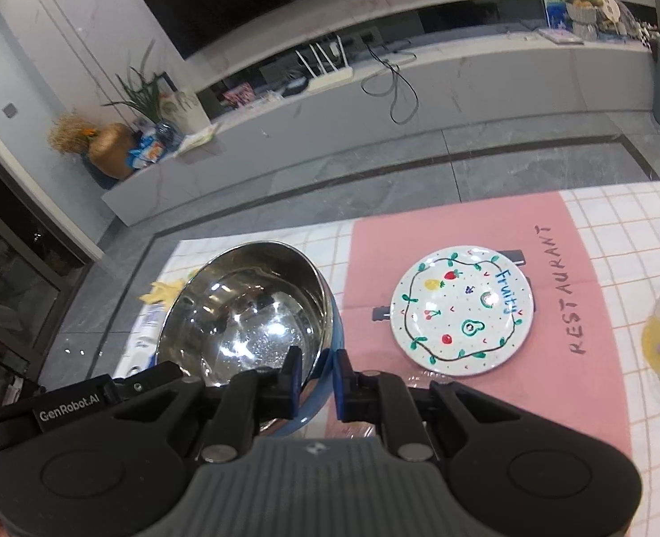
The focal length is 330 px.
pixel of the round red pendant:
Not in the image
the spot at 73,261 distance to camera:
191cm
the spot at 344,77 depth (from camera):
114cm
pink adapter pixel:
No pink adapter in view
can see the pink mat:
Yes
